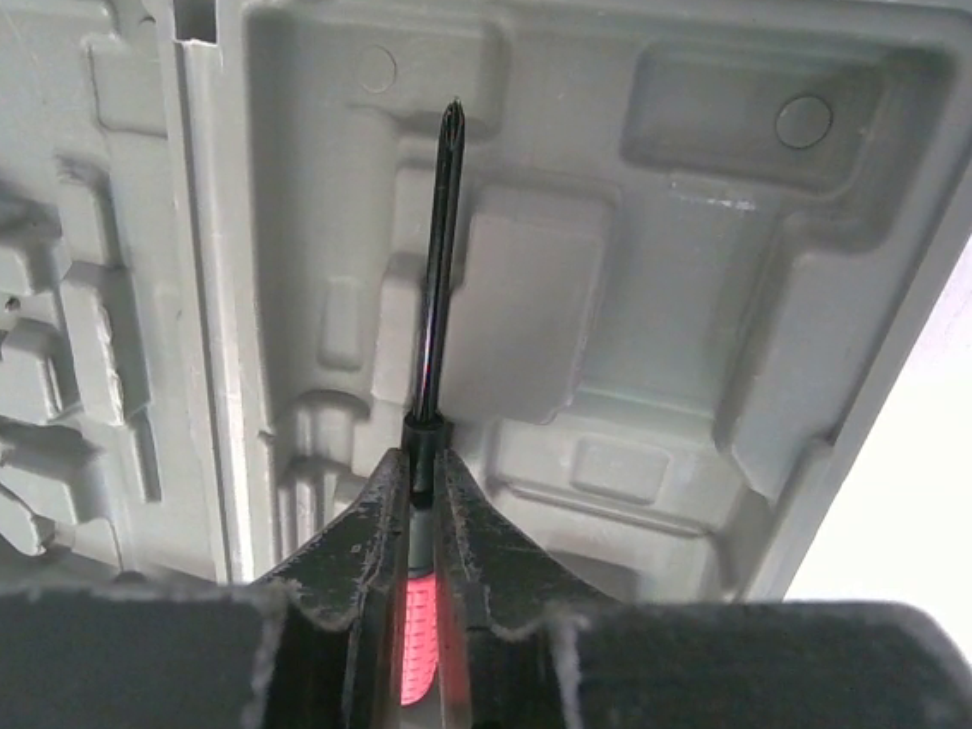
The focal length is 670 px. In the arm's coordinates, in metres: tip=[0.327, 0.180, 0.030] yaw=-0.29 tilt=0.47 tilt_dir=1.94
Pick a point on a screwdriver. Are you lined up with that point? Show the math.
Screwdriver: pixel (426, 436)
Going straight down, the gripper lands at: (420, 461)
Error right in the image: about 0.003 m
Error up in the image: about 0.009 m
Image right, in the arm's axes = (cos(yaw), sin(yaw)) = (cos(-0.29), sin(-0.29)) = (0.958, -0.286)
Image up, in the arm's axes = (-sin(yaw), cos(yaw)) = (0.286, 0.958)
Move = error right * image right + error up * image up = 0.003 * (0.958, -0.286) + 0.009 * (0.286, 0.958) = (0.005, 0.008) m
New position = tip + move = (0.327, 0.180) + (0.005, 0.008) = (0.332, 0.188) m
Length of the move = sqrt(0.005^2 + 0.008^2) = 0.009 m
Lined up (within 0.02 m)? 0.009 < 0.02, so yes
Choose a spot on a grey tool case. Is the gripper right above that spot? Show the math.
Grey tool case: pixel (155, 180)
Going straight down, the gripper lands at: (420, 461)
Error right in the image: about -0.062 m
Error up in the image: about 0.055 m
Image right, in the arm's axes = (cos(yaw), sin(yaw)) = (cos(-0.29), sin(-0.29)) = (0.958, -0.286)
Image up, in the arm's axes = (-sin(yaw), cos(yaw)) = (0.286, 0.958)
Move = error right * image right + error up * image up = -0.062 * (0.958, -0.286) + 0.055 * (0.286, 0.958) = (-0.044, 0.070) m
New position = tip + move = (0.327, 0.180) + (-0.044, 0.070) = (0.283, 0.250) m
Length of the move = sqrt((-0.044)^2 + 0.070^2) = 0.083 m
Lined up (within 0.02 m)? 0.083 >= 0.02, so no
